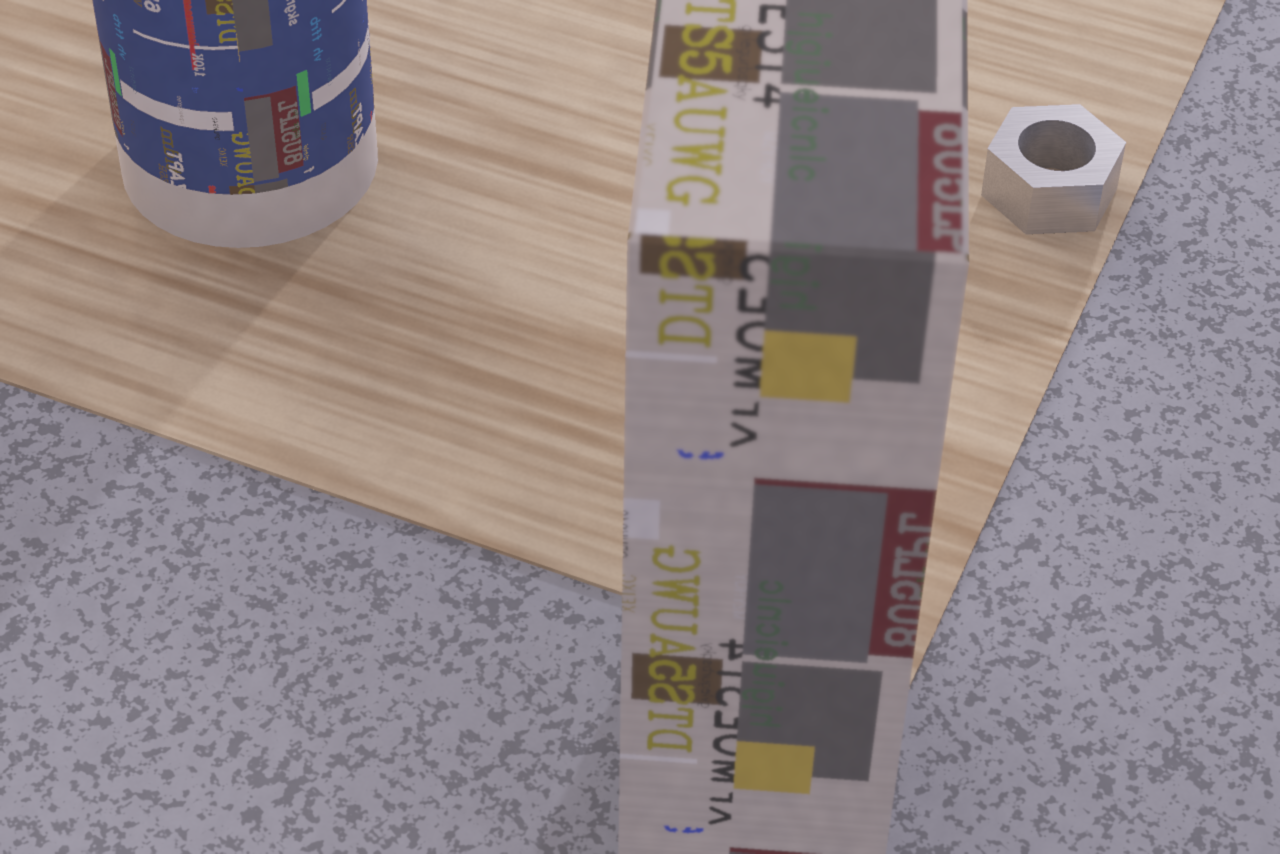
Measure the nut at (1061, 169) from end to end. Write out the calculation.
Real size ≈ 2.8 cm
Edges: (986, 159), (1118, 178)
Apparent size = √((1118 - 986)² + (178 - 159)²) = 133 px
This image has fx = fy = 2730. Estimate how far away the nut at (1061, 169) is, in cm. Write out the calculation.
Depth = focal length · real size / apparent size = 2730 · 2.8 / 133 = 57.5 cm
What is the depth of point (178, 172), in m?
0.558
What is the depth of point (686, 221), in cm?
32.1
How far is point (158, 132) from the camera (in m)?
0.553
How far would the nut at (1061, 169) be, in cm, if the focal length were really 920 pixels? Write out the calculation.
Depth = focal length · real size / apparent size = 920 · 2.8 / 133 = 19.4 cm
